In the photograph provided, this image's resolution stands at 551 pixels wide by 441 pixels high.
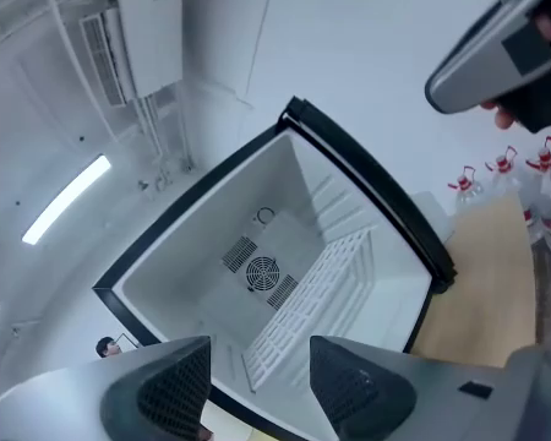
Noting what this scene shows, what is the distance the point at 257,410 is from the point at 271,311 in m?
0.248

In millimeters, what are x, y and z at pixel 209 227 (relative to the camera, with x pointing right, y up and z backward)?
(-114, -10, -312)

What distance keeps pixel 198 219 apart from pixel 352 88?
1.412 meters

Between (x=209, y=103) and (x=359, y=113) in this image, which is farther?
(x=209, y=103)

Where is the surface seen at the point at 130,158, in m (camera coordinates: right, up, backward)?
(-1.958, 0.919, -2.100)

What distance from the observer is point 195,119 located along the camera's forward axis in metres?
2.356

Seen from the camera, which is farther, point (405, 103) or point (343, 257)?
point (405, 103)

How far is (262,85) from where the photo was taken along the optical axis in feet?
4.939

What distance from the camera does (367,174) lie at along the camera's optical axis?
30.8cm

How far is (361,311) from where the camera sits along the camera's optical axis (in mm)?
385

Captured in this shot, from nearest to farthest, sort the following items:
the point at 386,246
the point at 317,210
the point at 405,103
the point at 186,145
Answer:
1. the point at 386,246
2. the point at 317,210
3. the point at 405,103
4. the point at 186,145

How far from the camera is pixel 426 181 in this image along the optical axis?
1.169 metres

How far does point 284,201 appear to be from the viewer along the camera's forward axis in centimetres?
47.7

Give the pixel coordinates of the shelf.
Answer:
(311,293)

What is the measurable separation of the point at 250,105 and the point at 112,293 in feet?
6.625

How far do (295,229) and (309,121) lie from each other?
0.272 m

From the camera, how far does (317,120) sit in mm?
301

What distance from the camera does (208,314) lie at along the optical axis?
0.363 meters
